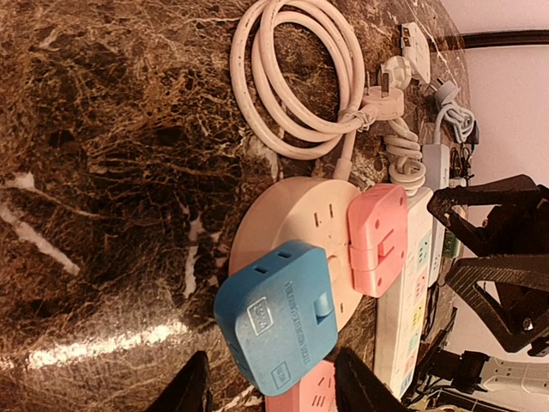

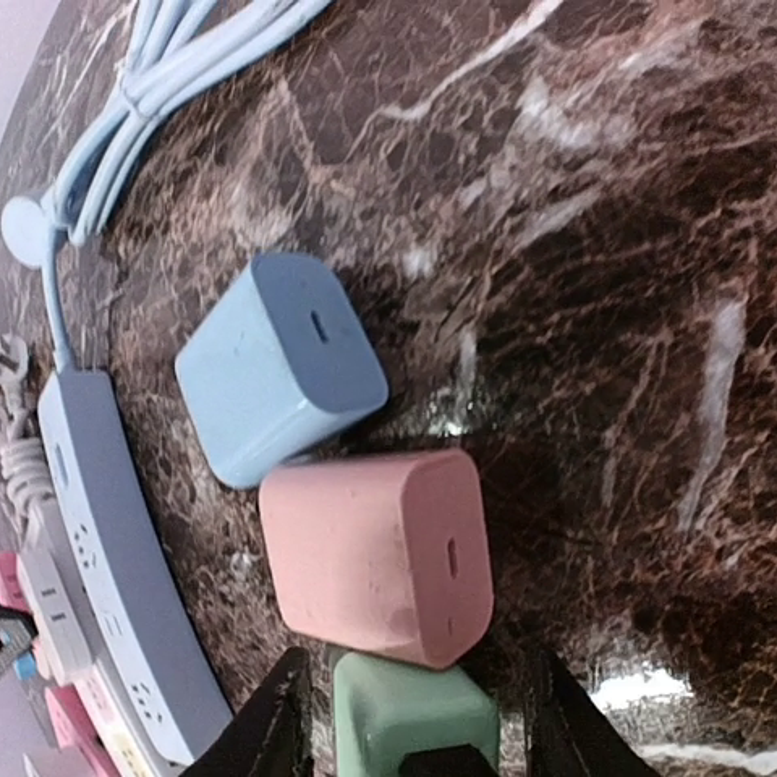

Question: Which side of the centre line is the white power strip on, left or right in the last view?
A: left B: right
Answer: A

